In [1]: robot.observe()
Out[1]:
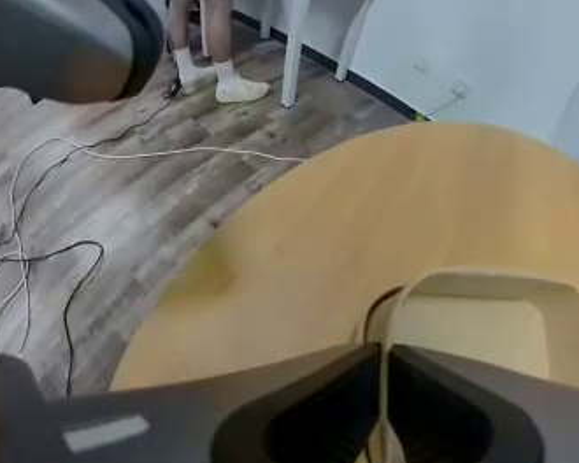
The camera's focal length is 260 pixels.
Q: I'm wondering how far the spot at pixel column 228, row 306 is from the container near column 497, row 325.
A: I'd say 0.176 m.
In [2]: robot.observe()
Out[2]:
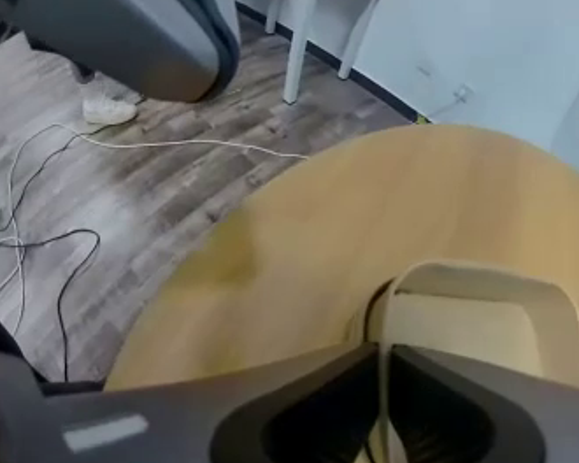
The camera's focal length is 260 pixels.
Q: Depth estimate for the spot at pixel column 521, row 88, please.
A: That's 0.837 m.
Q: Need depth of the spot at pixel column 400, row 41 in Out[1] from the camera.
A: It's 1.171 m away.
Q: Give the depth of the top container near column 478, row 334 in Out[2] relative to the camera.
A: The top container near column 478, row 334 in Out[2] sits about 0.134 m away.
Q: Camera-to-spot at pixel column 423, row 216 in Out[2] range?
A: Its depth is about 0.225 m.
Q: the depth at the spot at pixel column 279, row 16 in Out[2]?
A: I'd say 1.689 m.
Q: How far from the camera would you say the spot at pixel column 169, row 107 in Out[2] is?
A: The depth is 1.307 m.
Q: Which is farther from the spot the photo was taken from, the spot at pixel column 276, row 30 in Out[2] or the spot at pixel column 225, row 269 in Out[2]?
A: That would be the spot at pixel column 276, row 30 in Out[2].
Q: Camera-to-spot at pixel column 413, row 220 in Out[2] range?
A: Approximately 0.222 m.
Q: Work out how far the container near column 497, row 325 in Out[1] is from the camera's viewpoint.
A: The depth is 0.129 m.
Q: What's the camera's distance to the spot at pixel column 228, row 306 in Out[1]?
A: I'd estimate 0.180 m.
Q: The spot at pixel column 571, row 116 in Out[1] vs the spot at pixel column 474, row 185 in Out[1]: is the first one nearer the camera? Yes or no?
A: No.
